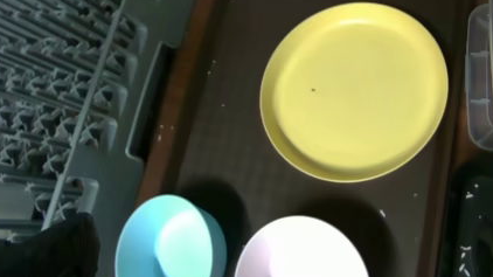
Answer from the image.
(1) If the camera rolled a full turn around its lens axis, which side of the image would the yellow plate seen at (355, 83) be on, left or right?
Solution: right
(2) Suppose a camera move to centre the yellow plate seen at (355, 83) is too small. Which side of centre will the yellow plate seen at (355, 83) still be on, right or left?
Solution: right
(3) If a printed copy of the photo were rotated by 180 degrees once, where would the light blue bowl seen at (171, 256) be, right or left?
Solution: right
